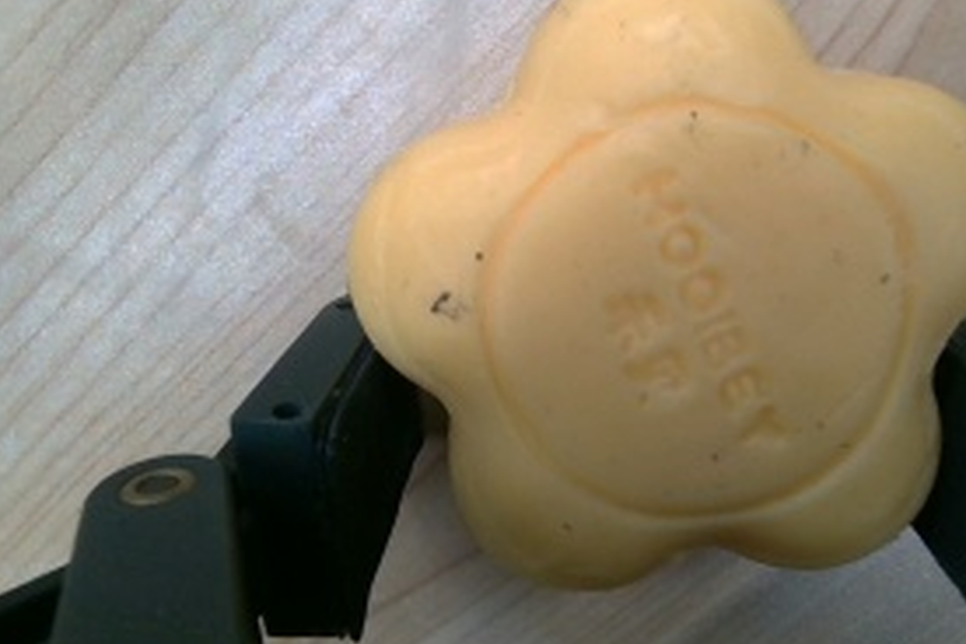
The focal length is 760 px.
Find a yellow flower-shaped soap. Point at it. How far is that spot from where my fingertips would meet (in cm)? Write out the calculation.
Where the fingertips would meet: at (631, 339), depth ≈ 11.2 cm
Yellow flower-shaped soap: at (680, 260), depth ≈ 5.9 cm
Forward = object depth - fingertip depth = 5.9 - 11.2 = -5.3 cm
Right of the fingertips ≈ -0.1 cm
Down from the fingertips ≈ -0.7 cm
Distance = √(forward² + right² + down²) = √((-5.3)² + (-0.1)² + (-0.7)²) = 5.3 cm
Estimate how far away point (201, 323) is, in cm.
10.3
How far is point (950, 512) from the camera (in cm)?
7.6
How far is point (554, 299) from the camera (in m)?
0.061
